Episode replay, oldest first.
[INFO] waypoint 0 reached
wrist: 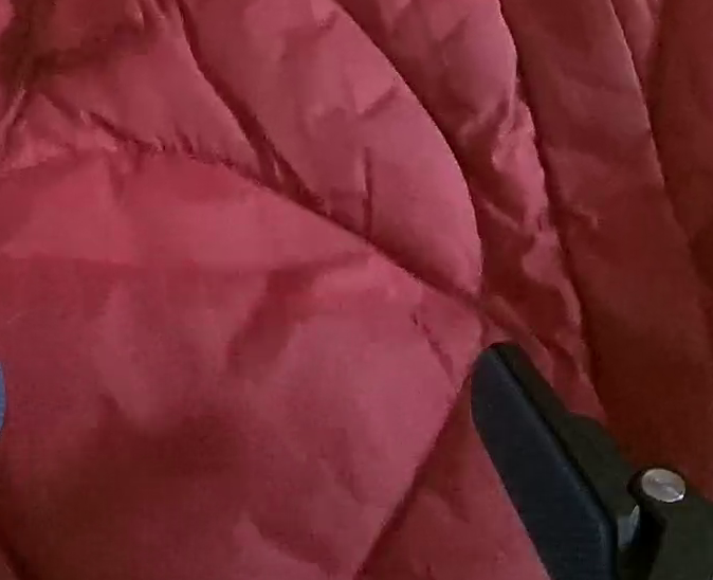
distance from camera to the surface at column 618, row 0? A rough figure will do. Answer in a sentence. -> As far as I can tell, the surface at column 618, row 0 is 20 centimeters from the camera.
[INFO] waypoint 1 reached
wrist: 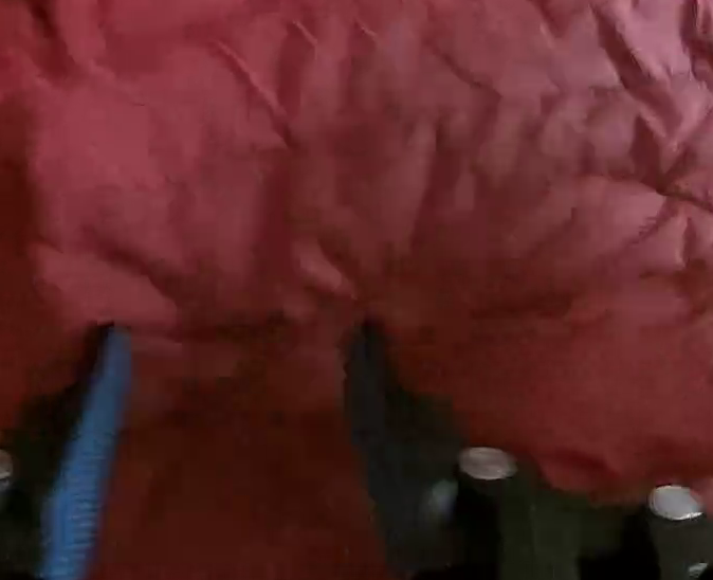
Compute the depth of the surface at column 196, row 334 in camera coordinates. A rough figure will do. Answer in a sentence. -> The surface at column 196, row 334 sits 15 centimeters from the camera.
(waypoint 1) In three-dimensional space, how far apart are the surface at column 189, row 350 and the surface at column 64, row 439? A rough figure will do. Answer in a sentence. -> As the crow flies, the surface at column 189, row 350 to the surface at column 64, row 439 is 6 centimeters.
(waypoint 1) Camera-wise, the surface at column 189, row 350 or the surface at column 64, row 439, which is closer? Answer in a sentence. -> Of the surface at column 189, row 350 and the surface at column 64, row 439, the lower depth value goes to the surface at column 64, row 439.
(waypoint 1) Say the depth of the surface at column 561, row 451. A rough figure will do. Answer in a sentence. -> The camera is separated from the surface at column 561, row 451 by 15 centimeters.
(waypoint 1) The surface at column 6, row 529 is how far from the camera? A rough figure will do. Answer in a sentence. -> Measured from the camera, the surface at column 6, row 529 is 7 centimeters away.
